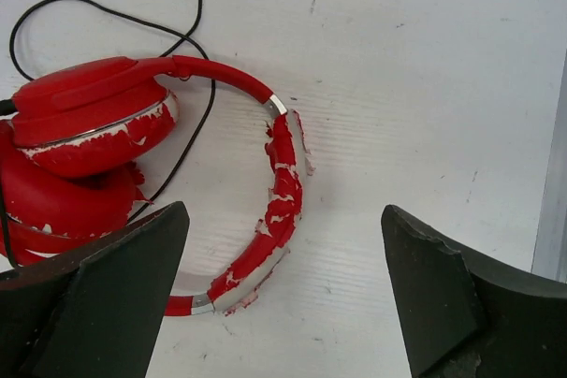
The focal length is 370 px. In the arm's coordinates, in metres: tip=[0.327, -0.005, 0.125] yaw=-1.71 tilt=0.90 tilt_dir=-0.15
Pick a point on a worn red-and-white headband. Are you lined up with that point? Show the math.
Worn red-and-white headband: pixel (284, 196)
Spot straight below the gripper: (287, 200)
Offset right in the picture ≈ -0.002 m
Offset up in the picture ≈ 0.003 m
Picture right, in the arm's axes = (cos(yaw), sin(yaw)) = (cos(-1.71), sin(-1.71)) = (-0.139, -0.990)
Picture up, in the arm's axes = (-sin(yaw), cos(yaw)) = (0.990, -0.139)
Move = offset right × picture right + offset up × picture up = -0.002 × (-0.139, -0.990) + 0.003 × (0.990, -0.139) = (0.003, 0.002) m
New position = tip + move = (0.327, -0.005) + (0.003, 0.002) = (0.330, -0.003) m
Distance to move = √(0.003² + 0.002²) = 0.004 m
Lined up (within 0.02 m)? 0.004 < 0.02, so yes
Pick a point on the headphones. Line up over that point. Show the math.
Headphones: pixel (94, 120)
Spot straight below the gripper: (287, 200)
Offset right in the picture ≈ -0.099 m
Offset up in the picture ≈ 0.044 m
Picture right, in the arm's axes = (cos(yaw), sin(yaw)) = (cos(-1.71), sin(-1.71)) = (-0.139, -0.990)
Picture up, in the arm's axes = (-sin(yaw), cos(yaw)) = (0.990, -0.139)
Move = offset right × picture right + offset up × picture up = -0.099 × (-0.139, -0.990) + 0.044 × (0.990, -0.139) = (0.057, 0.092) m
New position = tip + move = (0.327, -0.005) + (0.057, 0.092) = (0.384, 0.087) m
Distance to move = √(0.057² + 0.092²) = 0.108 m
Lined up to begin with (within 0.02 m)? 0.108 ≥ 0.02, so no
